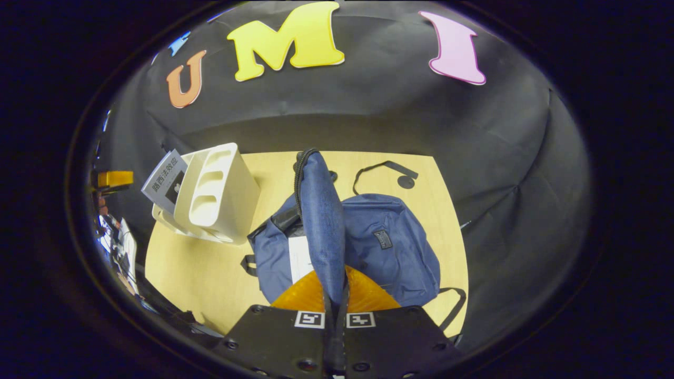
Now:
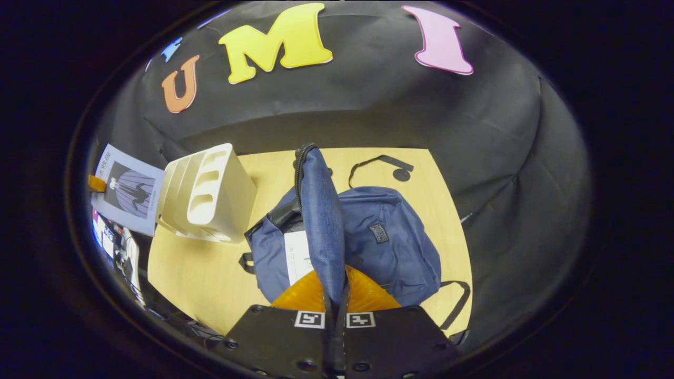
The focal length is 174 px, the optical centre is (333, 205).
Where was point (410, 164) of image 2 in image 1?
[415, 171]
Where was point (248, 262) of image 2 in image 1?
[251, 264]
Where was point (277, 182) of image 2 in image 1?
[282, 184]
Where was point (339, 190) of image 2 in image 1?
[343, 195]
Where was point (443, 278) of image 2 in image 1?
[442, 284]
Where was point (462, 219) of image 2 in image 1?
[461, 226]
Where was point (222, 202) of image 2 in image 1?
[226, 203]
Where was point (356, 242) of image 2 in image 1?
[361, 247]
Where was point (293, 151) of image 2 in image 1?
[295, 154]
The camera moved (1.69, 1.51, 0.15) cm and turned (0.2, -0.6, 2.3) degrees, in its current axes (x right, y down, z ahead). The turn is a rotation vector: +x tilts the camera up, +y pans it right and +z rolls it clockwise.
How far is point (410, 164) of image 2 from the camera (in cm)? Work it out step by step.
In image 1: (415, 171)
Lens distortion: too large to triangulate
Depth ≈ 52.3 cm
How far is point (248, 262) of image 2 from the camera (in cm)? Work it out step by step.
In image 1: (251, 264)
Lens distortion: too large to triangulate
Depth ≈ 39.9 cm
